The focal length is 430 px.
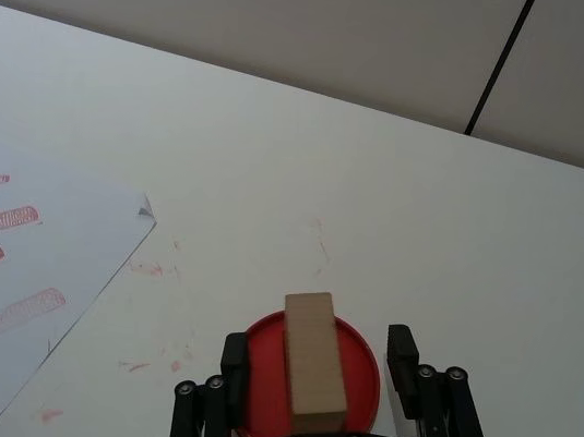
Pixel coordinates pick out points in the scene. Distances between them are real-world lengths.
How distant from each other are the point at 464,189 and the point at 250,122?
0.16 meters

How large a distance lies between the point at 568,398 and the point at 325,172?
190mm

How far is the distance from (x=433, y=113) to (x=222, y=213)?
0.627 feet

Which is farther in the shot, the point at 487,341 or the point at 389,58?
the point at 389,58

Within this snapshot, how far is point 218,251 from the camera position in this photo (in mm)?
249

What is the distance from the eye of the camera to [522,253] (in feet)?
0.87

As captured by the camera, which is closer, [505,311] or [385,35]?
[505,311]

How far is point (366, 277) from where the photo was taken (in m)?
0.25

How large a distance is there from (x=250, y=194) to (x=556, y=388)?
0.20 m

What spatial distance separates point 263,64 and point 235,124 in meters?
0.09

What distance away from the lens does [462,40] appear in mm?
300

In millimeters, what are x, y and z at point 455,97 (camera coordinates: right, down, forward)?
(126, -93, 326)

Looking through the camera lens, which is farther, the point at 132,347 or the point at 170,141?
the point at 170,141

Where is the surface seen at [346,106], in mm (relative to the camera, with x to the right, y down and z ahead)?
(42, -87, 334)

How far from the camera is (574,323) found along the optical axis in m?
0.24

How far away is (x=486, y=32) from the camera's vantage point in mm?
291

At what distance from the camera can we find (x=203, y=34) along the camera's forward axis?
0.37 m

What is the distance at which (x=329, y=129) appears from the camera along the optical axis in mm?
317

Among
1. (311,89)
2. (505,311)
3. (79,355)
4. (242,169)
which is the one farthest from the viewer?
(311,89)

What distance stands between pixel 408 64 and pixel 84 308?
273 millimetres

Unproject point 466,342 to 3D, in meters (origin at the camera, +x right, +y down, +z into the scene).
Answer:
(0.095, 0.068, 0.226)

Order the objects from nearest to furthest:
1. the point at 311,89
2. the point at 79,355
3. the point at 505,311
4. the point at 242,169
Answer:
the point at 79,355 < the point at 505,311 < the point at 242,169 < the point at 311,89

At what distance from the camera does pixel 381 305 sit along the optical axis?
237mm
